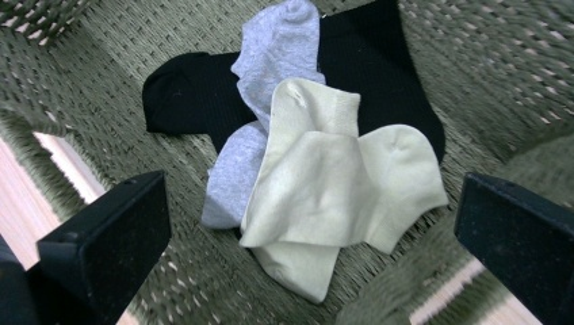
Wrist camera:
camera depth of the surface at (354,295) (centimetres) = 22.9
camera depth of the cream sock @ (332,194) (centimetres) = 20.0
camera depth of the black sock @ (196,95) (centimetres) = 25.2
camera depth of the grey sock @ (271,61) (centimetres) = 23.0
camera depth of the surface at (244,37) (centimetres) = 23.9
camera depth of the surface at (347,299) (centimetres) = 22.9
